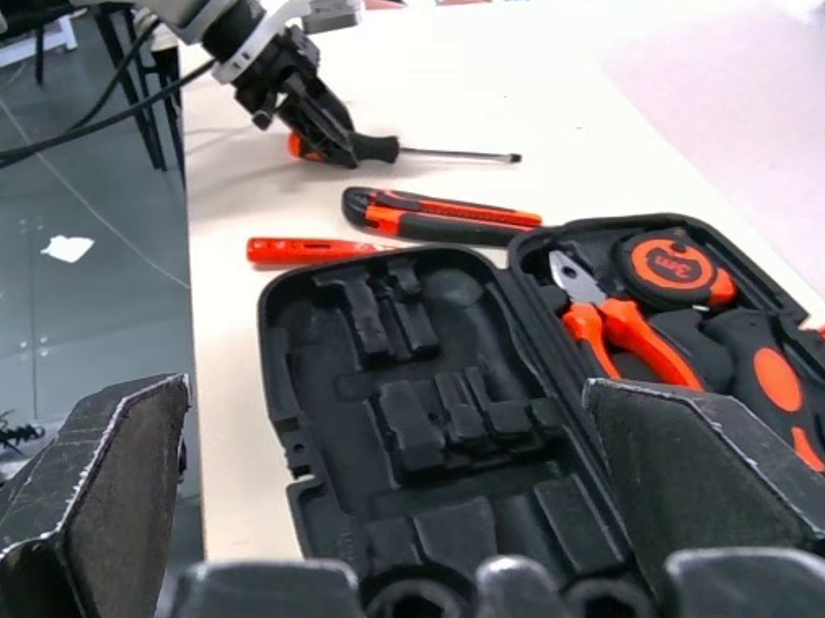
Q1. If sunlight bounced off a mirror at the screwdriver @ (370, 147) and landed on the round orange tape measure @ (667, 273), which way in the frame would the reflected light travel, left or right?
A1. right

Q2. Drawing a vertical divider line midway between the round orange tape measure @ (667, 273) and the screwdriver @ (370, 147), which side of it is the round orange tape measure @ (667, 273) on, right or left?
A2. right

